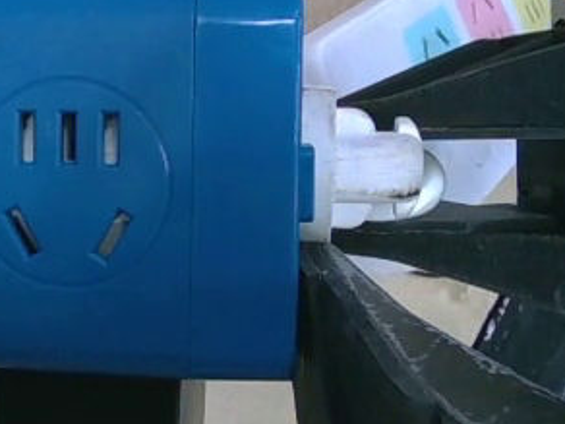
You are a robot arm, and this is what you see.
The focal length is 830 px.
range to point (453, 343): 10.6 cm
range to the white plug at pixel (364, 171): 17.2 cm
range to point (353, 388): 11.1 cm
